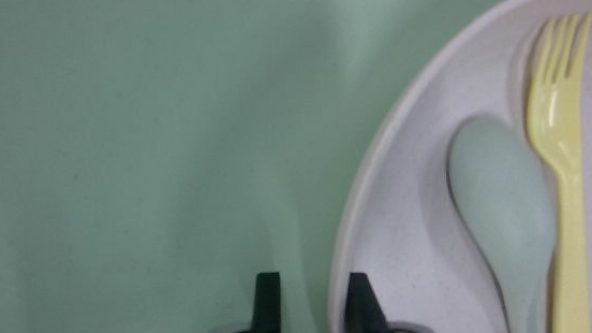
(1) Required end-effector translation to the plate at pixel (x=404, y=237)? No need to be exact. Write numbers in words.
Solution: right by thirty-two millimetres, up by sixteen millimetres, forward by twenty millimetres
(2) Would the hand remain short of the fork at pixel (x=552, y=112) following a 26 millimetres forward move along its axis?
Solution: yes
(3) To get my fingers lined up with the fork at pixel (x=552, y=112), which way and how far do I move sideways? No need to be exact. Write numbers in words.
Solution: right by eighty-nine millimetres
